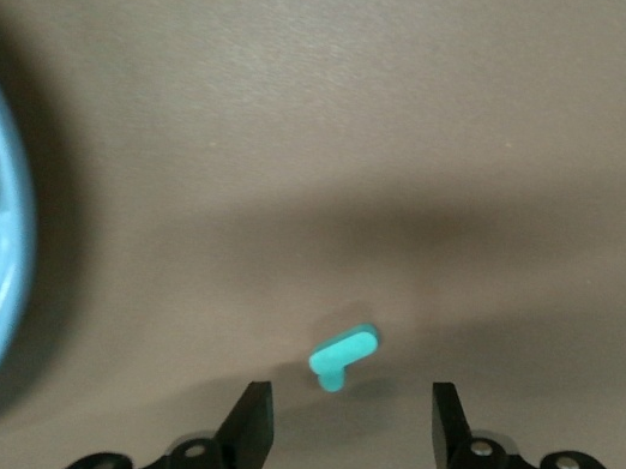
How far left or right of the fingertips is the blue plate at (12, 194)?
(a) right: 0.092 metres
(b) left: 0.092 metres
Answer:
b
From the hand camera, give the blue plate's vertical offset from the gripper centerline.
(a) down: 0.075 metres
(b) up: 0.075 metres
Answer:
b
